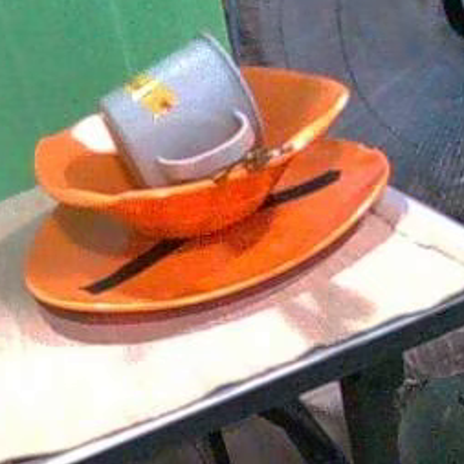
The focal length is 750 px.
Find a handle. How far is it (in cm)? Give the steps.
Position in the image: (222, 156)
Edge pixels: (171, 177), (251, 126)
Span in pixels = sqrt((251 - 171)^2 + (177 - 126)^2) = 95 px
Physical span: about 5.3 cm
Distance = focal length * physical span / span in pixels = 750 * 5.3 / 95 = 41.8 cm
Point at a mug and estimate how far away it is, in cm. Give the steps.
Position in the image: (182, 121)
Edge pixels: (124, 158), (245, 82)
Span in pixels = sqrt((245 - 124)^2 + (158 - 82)^2) = 143 px
Physical span: about 8.3 cm
Distance = focal length * physical span / span in pixels = 750 * 8.3 / 143 = 43.5 cm
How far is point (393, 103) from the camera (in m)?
0.712
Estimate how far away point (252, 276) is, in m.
0.389
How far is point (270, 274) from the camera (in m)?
0.386
